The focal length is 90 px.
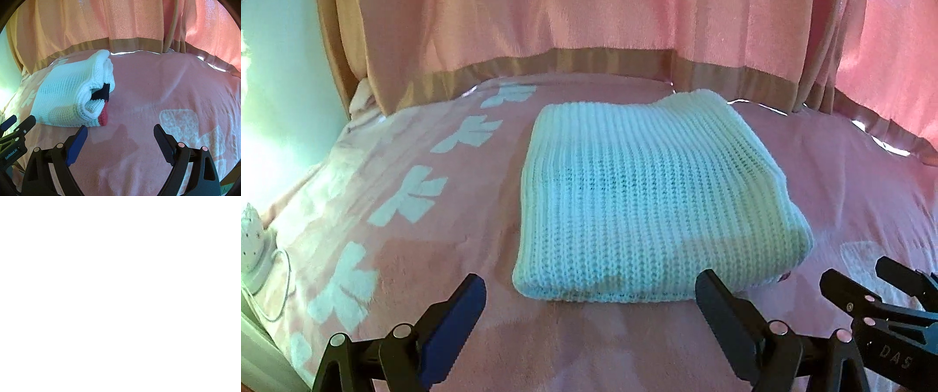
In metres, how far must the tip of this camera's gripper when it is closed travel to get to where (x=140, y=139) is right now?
0.04

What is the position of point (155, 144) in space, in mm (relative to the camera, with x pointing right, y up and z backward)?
(57, -70, -130)

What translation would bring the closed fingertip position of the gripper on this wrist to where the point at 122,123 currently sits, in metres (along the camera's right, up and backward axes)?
(0.002, -0.002, -0.032)

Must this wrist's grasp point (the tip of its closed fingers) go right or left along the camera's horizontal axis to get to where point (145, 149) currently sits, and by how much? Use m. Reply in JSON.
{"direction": "right", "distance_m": 0.037}

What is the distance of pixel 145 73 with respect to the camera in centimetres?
26.3

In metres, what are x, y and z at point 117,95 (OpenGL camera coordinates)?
(-0.008, 0.012, -0.205)

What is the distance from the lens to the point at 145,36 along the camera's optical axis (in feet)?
1.10

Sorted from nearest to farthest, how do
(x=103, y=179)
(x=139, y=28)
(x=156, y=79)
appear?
(x=103, y=179) → (x=156, y=79) → (x=139, y=28)

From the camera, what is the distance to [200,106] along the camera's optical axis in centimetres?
16.5

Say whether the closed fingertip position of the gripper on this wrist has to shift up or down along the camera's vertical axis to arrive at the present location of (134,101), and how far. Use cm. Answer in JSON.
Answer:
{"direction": "up", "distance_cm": 3.7}

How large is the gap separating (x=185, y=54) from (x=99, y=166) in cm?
60.0

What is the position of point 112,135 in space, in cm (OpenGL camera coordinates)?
(-1.4, -5.8, -14.7)

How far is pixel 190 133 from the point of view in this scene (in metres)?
0.13

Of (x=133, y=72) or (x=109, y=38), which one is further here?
(x=109, y=38)

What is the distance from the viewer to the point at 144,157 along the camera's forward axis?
119 millimetres

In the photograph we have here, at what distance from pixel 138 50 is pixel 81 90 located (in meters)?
0.39

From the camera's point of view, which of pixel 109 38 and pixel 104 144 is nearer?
pixel 104 144

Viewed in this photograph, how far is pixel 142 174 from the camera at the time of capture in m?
0.10

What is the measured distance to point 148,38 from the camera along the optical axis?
0.34 meters

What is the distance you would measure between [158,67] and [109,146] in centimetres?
28.2

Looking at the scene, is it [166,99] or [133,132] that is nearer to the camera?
[133,132]

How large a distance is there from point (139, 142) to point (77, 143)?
0.318 ft

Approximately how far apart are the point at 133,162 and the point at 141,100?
0.399 feet

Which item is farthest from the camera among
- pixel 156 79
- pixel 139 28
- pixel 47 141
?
pixel 139 28

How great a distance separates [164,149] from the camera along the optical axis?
0.07 m

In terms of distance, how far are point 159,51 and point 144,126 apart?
38.6 centimetres

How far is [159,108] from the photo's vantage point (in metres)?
0.18
